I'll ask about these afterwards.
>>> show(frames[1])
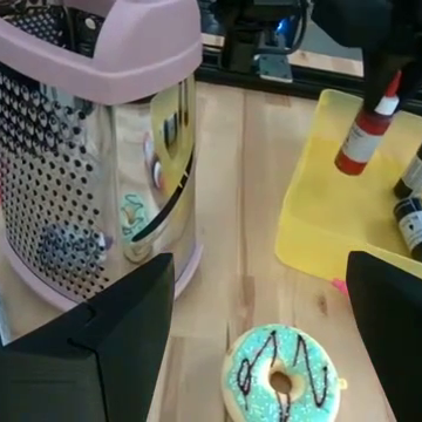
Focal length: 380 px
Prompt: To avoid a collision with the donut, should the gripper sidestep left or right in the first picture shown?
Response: left

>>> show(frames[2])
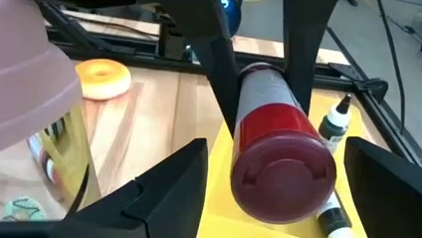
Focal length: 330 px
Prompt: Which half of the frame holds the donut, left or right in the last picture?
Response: left

